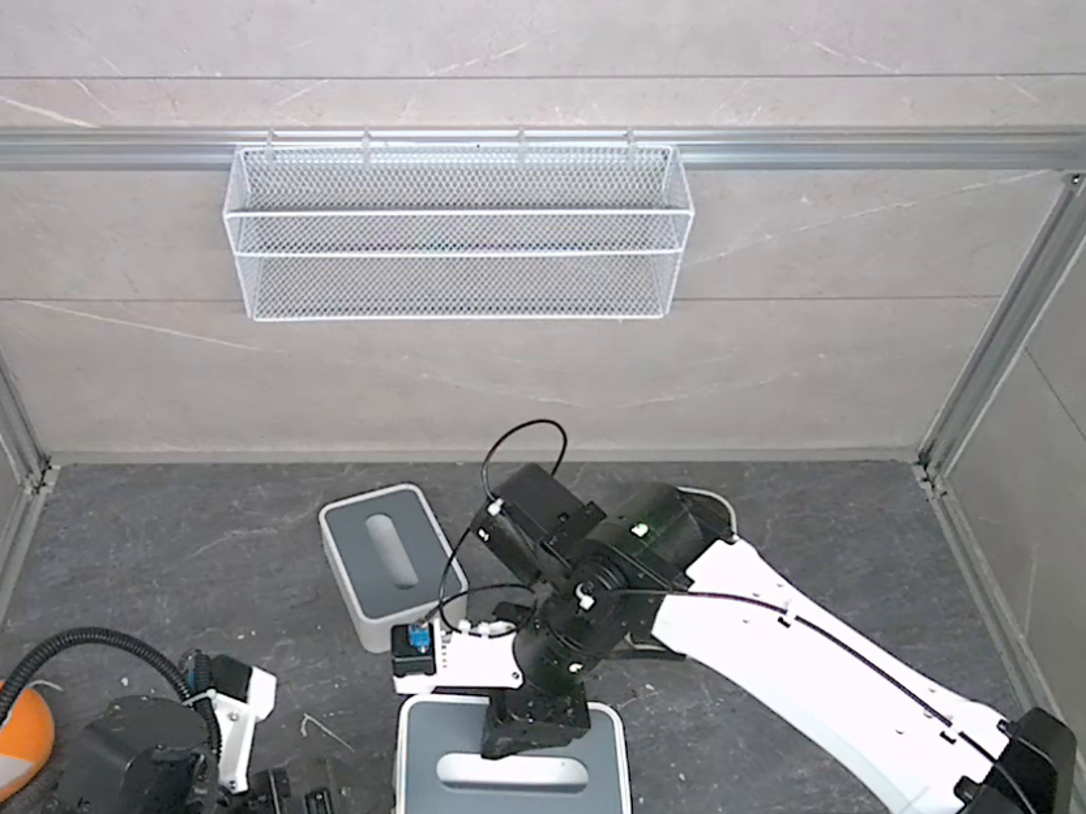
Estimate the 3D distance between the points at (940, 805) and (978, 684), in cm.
65.0
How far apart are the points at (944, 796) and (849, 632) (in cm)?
9.5
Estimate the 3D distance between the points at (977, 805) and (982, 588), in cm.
82.2
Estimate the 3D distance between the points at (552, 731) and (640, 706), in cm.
35.5
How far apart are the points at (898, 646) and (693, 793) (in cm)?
31.2
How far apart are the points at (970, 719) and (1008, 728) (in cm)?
1.8
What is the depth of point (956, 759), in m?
0.472
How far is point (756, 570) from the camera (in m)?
0.543
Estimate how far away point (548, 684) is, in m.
0.669
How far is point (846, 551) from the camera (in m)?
1.146
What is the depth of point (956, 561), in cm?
115.3
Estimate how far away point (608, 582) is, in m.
0.545
